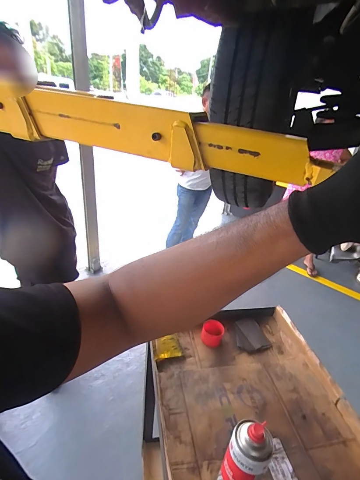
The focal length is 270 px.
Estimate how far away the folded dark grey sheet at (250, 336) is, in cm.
86.9
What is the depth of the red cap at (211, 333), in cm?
84.4
